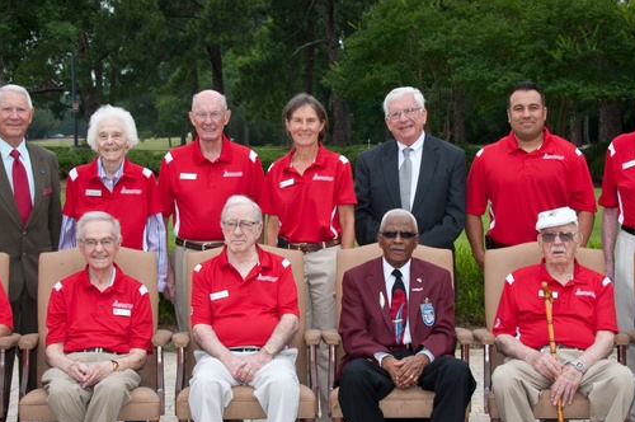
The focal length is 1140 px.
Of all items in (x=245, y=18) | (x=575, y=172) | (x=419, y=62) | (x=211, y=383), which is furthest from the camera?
(x=245, y=18)

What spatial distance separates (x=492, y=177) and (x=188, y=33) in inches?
1535

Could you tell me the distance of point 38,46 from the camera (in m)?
33.4

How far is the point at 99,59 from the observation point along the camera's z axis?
4665 cm

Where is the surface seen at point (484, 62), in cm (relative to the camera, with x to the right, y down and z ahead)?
(410, -363, 2783)

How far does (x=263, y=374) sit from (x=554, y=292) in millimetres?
1480

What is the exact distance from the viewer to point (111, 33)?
44462mm

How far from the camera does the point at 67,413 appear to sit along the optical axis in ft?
17.2

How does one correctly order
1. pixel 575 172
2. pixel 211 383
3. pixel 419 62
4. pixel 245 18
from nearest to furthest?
1. pixel 211 383
2. pixel 575 172
3. pixel 419 62
4. pixel 245 18

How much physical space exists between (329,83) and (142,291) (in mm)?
28139

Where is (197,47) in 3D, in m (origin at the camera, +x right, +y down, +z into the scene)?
(-4.86, -6.61, 46.12)

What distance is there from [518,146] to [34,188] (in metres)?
2.66

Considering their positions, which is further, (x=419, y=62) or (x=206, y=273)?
(x=419, y=62)

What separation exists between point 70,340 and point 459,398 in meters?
1.91

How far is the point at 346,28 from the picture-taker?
149 feet

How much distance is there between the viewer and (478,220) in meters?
6.46

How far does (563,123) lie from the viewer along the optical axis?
92.9 feet

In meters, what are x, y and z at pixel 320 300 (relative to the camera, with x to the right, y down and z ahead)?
(0.02, 0.49, 6.18)

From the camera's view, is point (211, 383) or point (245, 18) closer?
point (211, 383)

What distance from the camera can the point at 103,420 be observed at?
521cm

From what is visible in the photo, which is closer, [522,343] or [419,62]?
[522,343]

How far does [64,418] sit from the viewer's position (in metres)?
5.23

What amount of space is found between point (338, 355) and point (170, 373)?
10.1 feet
